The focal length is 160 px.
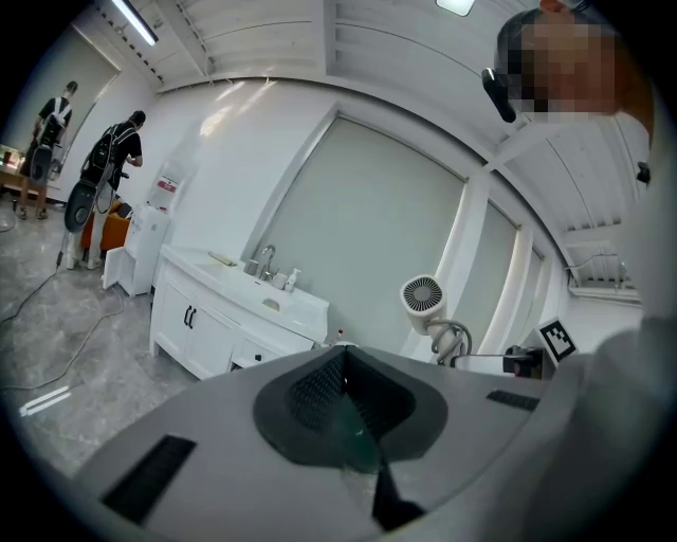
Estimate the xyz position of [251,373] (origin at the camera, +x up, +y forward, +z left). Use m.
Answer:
(-0.051, 0.064, 0.044)

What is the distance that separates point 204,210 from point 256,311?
1.200 m

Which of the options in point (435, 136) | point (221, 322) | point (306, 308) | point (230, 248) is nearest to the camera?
point (221, 322)

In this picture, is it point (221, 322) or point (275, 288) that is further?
point (275, 288)

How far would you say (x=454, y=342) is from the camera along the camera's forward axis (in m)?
0.185

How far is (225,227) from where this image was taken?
113.5 centimetres

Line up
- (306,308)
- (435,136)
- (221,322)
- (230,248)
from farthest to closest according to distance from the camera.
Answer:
1. (435,136)
2. (230,248)
3. (306,308)
4. (221,322)

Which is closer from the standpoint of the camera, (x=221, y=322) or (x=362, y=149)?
(x=221, y=322)

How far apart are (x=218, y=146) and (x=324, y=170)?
114.7cm

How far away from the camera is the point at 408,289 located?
9.72 inches

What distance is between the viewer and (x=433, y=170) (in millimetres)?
1466

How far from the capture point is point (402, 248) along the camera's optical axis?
1409mm

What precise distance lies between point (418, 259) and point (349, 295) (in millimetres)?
731

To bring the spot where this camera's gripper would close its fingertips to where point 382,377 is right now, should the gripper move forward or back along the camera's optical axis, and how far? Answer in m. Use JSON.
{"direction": "back", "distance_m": 0.041}

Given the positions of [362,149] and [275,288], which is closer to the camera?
[275,288]

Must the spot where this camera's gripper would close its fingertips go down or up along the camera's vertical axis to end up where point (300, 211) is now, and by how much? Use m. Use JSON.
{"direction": "up", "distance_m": 0.562}

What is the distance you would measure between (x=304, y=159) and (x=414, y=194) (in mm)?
1131

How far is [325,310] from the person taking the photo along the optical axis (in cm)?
107.9

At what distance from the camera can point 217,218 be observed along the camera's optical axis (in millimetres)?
1131

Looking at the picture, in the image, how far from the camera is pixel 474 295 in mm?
1468

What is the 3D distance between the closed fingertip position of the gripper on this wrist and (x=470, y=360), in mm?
173

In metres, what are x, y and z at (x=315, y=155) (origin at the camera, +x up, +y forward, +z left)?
(1.117, 1.363, 0.259)

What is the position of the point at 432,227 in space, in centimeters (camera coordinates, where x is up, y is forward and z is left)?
(41.6, 144.5, -89.7)

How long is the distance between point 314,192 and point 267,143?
66.1 centimetres

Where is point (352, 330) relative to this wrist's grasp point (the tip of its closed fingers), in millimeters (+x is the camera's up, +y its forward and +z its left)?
(-494, 1238, -86)

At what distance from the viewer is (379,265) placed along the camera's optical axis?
1.385 metres

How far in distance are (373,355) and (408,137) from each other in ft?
6.964
